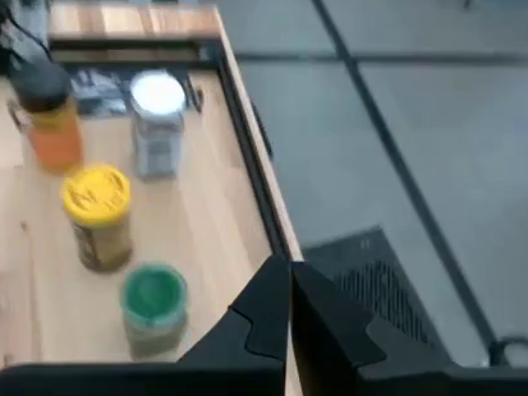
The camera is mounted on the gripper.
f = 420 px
Is the gap between the gripper fingertips and the lid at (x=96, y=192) at most 57 centimeters, measured in a straight line?
A) No
B) Yes
-> B)
Determine whether the gripper fingers lie to the left or right of the green-lidded jar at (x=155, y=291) in image coordinates.
A) right
B) left
-> A)
Picture the gripper moving 7 centimeters forward the way it points: would its fingertips end up short of the green-lidded jar?
A) No
B) Yes
-> B)
